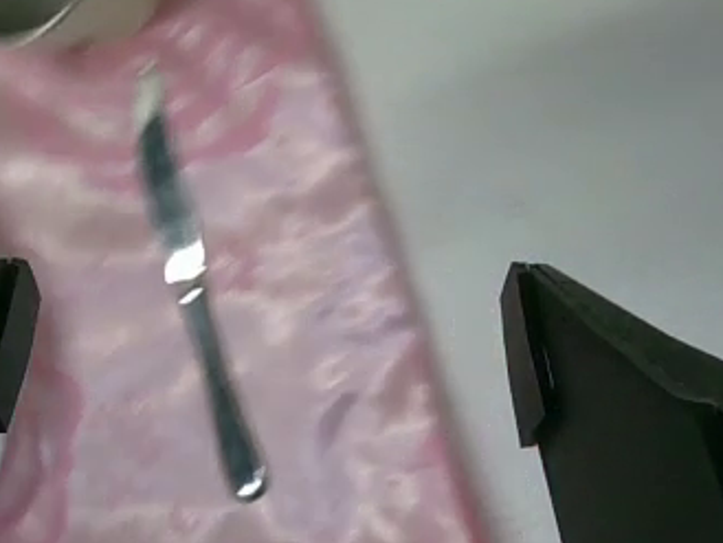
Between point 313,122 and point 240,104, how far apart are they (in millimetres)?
31

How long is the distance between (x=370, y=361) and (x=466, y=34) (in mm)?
134

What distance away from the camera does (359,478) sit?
1.184 feet

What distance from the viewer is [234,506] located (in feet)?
1.225

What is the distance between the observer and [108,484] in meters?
0.382

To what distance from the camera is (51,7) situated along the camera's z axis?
324 millimetres

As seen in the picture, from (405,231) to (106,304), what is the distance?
13.2cm

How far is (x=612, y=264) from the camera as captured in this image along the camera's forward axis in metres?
0.337

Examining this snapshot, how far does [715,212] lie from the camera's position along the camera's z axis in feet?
1.077

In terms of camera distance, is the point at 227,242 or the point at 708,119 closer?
the point at 708,119

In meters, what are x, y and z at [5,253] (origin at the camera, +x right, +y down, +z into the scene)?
(-0.156, -0.007, 0.368)

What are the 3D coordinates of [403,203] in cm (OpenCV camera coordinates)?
(1.6, -2.7, 34.2)

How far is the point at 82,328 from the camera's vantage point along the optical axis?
1.214 ft

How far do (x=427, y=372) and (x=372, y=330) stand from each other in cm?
2.7

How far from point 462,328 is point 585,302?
8.80 inches

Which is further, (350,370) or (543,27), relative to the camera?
(350,370)

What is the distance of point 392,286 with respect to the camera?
1.134 ft

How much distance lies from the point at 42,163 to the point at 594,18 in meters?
0.232

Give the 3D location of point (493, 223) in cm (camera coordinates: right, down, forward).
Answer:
(5.1, -1.9, 34.0)

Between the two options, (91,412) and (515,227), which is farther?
(91,412)

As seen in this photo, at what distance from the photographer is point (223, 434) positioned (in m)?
0.370
